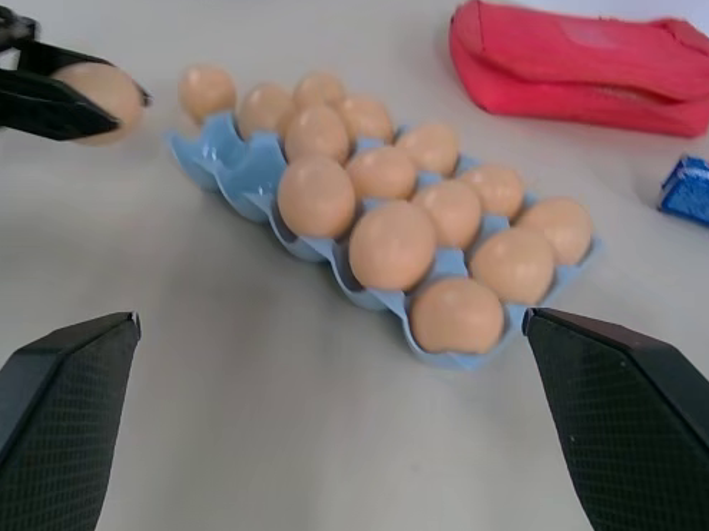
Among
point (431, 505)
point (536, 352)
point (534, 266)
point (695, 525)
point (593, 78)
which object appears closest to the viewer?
point (695, 525)

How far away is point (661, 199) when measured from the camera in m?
0.43

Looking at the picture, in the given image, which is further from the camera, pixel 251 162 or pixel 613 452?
pixel 251 162

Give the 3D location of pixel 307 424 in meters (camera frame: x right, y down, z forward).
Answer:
(-0.021, 0.070, 0.248)

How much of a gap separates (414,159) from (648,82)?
25.3 centimetres

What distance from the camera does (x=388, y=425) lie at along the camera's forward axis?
0.26 m

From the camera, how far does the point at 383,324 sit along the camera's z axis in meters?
0.30

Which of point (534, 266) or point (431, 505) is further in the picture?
point (534, 266)

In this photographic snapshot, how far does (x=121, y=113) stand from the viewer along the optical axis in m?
0.30

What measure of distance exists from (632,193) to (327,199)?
0.916 feet

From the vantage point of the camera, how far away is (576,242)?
1.050ft

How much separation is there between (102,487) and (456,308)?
0.20 meters

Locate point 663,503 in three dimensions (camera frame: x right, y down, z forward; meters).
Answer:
(0.036, 0.028, 0.068)

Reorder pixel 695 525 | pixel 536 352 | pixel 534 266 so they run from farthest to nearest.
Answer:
pixel 534 266 → pixel 536 352 → pixel 695 525

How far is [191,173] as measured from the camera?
35.7cm

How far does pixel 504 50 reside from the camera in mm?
498

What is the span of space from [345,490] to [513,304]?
125 millimetres

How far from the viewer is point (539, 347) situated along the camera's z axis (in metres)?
0.10

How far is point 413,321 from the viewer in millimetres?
271

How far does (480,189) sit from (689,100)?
0.28 meters

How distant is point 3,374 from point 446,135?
0.34m

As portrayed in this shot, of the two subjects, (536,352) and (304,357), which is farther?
(304,357)

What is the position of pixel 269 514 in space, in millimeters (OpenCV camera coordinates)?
(-33, 96, 214)
